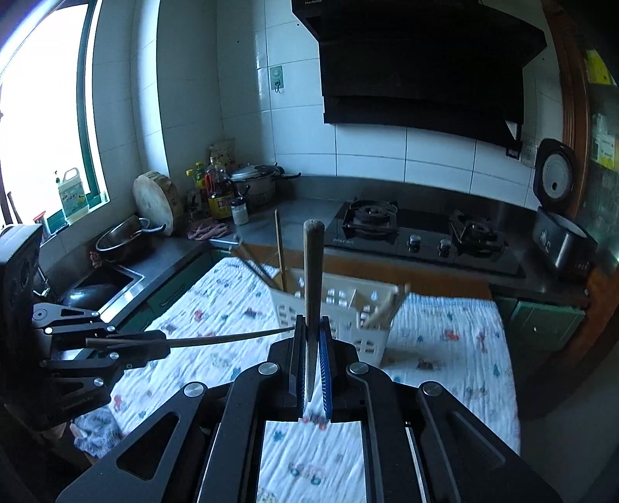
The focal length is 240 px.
Looking through the camera, the spot at (394,147) is about 92.6 cm away.
Seen from the camera, the spot at (319,444) lies at a depth of 26.6 cm.
Looking through the camera, the spot at (284,168) is about 117.6 cm away.
In this image, the depth of the spot at (247,78) is roughly 94.0 cm.
The distance of the spot at (135,96) from the spot at (319,444) is about 147.2 cm.
Between the spot at (400,270) and the spot at (332,141), the one that comes first in depth is the spot at (400,270).
The camera is separated from the spot at (135,96) by 72.4 cm.
